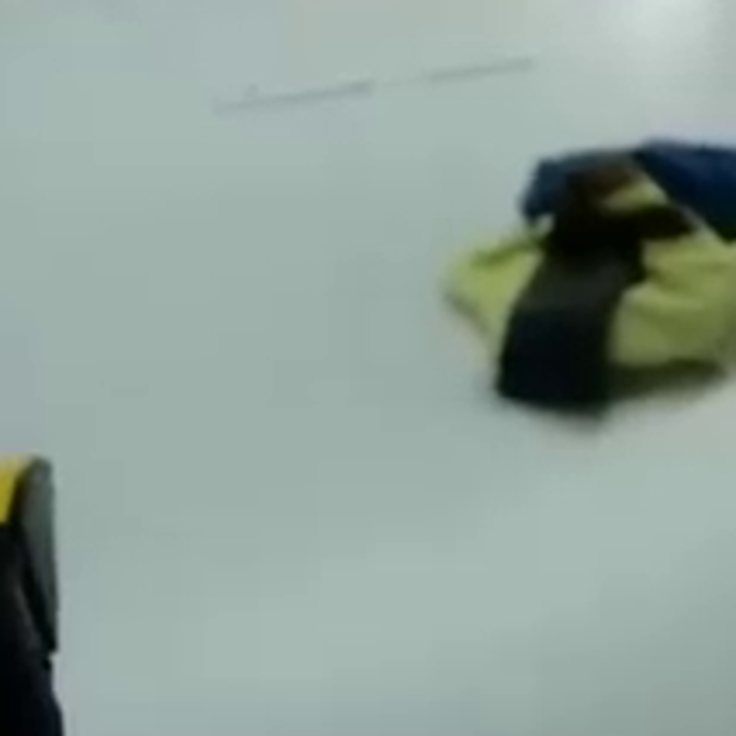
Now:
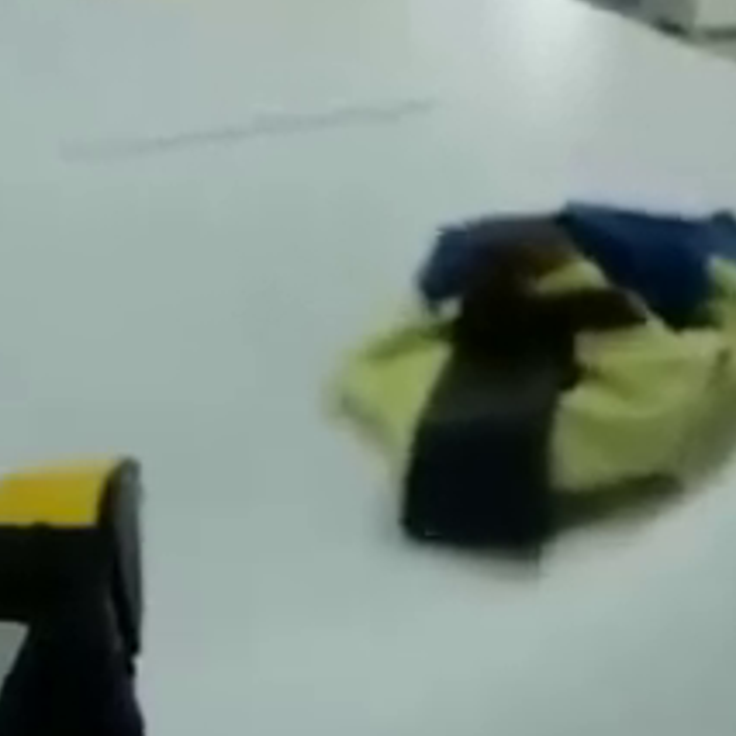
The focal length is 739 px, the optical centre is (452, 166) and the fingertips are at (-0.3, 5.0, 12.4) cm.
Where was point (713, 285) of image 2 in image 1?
out of view
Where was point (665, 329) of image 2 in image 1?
[715, 240]
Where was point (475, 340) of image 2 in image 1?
[560, 247]
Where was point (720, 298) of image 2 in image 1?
out of view
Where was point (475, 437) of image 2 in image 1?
[556, 322]
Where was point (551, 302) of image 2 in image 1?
[620, 215]
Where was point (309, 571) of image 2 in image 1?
[408, 435]
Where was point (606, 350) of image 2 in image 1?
[663, 254]
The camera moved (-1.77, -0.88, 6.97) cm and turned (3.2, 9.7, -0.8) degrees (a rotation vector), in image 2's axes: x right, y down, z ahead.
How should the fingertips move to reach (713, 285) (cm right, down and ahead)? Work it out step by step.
In image 1: out of view, so can't triangulate
Depth by eye ~ 30.3 cm
Right of the camera ~ 11.3 cm
Down from the camera ~ 5.2 cm
From the fingertips = (right, down, depth) - fingertips = (11.3, 5.2, 30.3) - (-0.3, 5.0, 12.4) = (11.6, 0.2, 17.9) cm
Between the fingers? no
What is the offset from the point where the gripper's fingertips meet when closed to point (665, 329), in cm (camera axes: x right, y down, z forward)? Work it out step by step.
In image 1: (715, 240)
Lens distortion: small
With the camera's turn undone = (715, 240) rotated by (-3.2, -9.7, 0.8) degrees = (581, 281)
Disparity in x = 581 - 665 = -84 px
Pixels from centre = 581 - 452 = 129 px
Depth = (focal length * move right - pixels from centre * move ahead) / disparity = (739 * (-1.77) - 129 * 6.97) / (-84) = (-1308.03 - 899.13) / (-84) = -2207.16 / (-84) = 26.3 cm
Right of the camera ~ 7.9 cm
Down from the camera ~ 6.1 cm
From the fingertips = (right, down, depth) - fingertips = (7.9, 6.1, 26.3) - (-0.3, 5.0, 12.4) = (8.2, 1.1, 13.9) cm
Between the fingers? no
